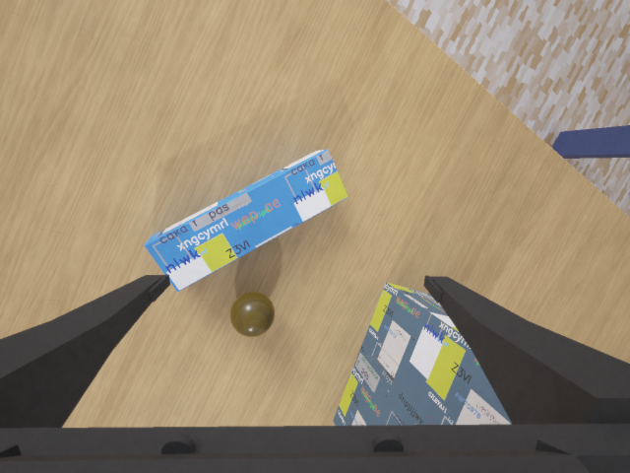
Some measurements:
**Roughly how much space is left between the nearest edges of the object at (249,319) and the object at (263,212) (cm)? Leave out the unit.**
3.9

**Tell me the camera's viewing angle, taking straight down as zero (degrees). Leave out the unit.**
22

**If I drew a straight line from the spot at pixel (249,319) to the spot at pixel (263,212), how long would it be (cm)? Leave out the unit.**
9.8

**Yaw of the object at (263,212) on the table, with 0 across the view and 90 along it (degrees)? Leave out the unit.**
26

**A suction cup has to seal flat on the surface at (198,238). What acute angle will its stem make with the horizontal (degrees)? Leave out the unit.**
90

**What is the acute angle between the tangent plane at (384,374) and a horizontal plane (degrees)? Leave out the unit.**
90

